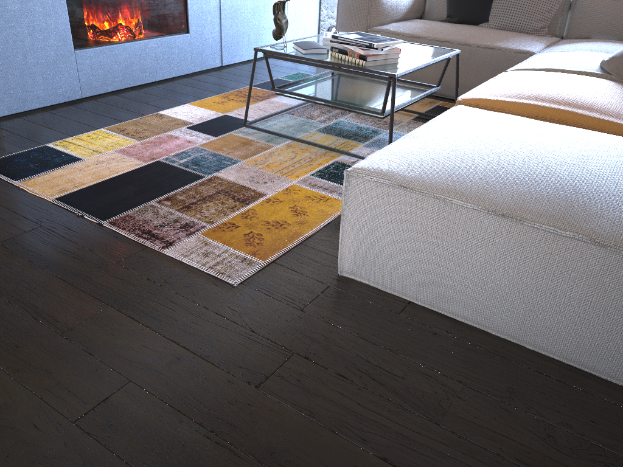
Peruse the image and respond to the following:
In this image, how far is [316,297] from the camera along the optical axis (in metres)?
1.55

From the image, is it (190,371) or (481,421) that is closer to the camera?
(481,421)

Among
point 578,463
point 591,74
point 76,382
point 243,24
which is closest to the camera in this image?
point 578,463

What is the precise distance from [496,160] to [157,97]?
7.69 ft

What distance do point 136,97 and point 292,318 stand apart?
2.27 metres

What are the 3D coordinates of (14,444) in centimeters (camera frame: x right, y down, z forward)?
(-59, 41, 107)

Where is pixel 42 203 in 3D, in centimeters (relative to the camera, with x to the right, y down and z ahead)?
(-98, -12, 197)

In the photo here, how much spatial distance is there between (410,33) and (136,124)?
1.87 metres

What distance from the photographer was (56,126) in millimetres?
2702

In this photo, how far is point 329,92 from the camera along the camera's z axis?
2.77 metres

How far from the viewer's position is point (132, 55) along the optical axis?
3.29m

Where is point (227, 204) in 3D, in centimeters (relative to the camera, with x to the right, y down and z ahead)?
(-31, -12, 201)

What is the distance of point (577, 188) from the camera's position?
4.41 ft

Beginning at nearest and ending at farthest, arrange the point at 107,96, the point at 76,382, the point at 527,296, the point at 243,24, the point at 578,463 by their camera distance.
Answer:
the point at 578,463, the point at 76,382, the point at 527,296, the point at 107,96, the point at 243,24

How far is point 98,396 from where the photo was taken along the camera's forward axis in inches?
46.7

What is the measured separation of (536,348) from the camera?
54.4 inches

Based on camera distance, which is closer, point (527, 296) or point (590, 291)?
point (590, 291)

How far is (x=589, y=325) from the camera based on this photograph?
125cm

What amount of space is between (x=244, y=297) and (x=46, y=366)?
0.53 metres

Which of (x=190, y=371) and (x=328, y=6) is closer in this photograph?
(x=190, y=371)

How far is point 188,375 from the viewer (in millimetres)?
1256

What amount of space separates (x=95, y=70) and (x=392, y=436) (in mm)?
2794

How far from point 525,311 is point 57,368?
3.70 feet
